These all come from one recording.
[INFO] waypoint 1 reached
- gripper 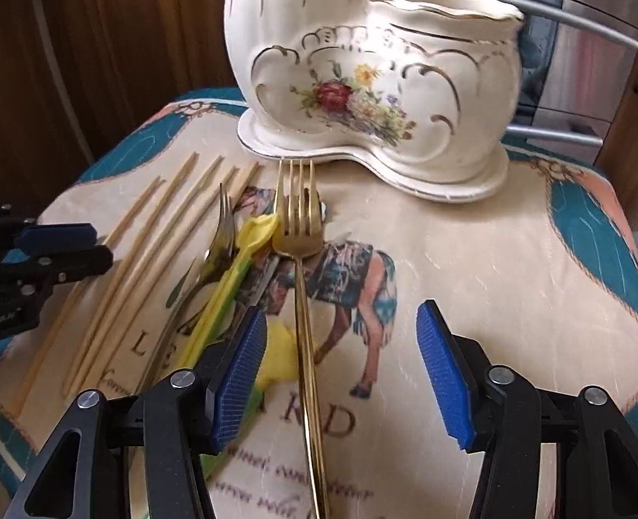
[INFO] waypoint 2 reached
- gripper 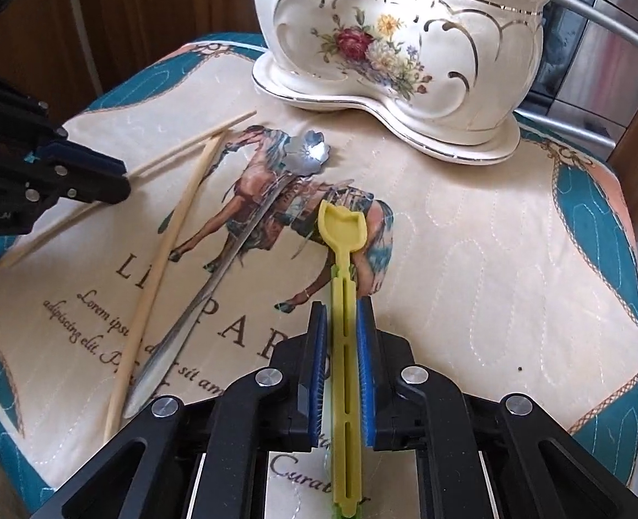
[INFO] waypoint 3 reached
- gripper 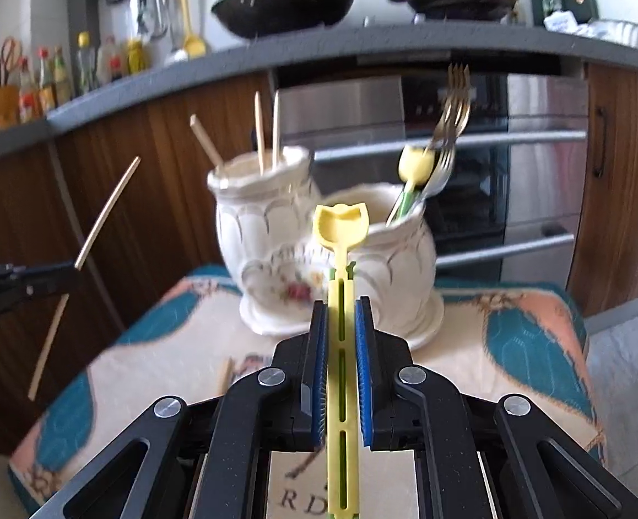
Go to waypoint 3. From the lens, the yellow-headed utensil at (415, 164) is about 23 cm away.
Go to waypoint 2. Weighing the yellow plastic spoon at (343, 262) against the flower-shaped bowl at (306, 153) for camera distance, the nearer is the yellow plastic spoon.
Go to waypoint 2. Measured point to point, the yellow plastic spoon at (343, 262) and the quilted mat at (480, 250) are 7 cm apart.
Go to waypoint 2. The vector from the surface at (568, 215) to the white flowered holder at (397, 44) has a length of 14 cm.
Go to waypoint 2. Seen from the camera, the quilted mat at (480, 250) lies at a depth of 15 cm.
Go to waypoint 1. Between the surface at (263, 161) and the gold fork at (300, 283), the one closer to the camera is the gold fork at (300, 283).
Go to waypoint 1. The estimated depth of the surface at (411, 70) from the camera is 13 cm.
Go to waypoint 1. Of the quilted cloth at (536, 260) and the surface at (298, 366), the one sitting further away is the quilted cloth at (536, 260).
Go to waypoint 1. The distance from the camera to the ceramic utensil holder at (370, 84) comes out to 15 cm.
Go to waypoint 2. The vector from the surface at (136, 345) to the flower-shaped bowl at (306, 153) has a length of 13 cm.
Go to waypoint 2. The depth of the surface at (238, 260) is 15 cm.
